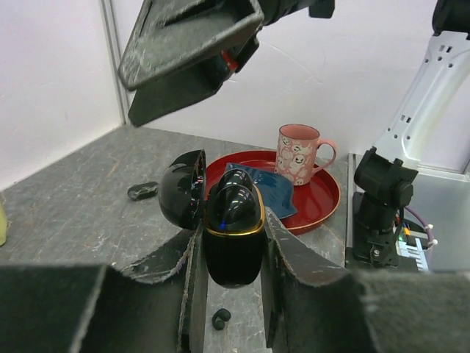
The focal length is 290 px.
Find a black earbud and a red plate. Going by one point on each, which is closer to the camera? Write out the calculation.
Black earbud: pixel (222, 315), depth ≈ 37.6 cm
Red plate: pixel (316, 200), depth ≈ 60.9 cm
Depths: 37.6 < 60.9
Closer to the camera: black earbud
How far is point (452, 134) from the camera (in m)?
0.699
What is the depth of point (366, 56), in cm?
67.9
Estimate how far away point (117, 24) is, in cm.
83.1
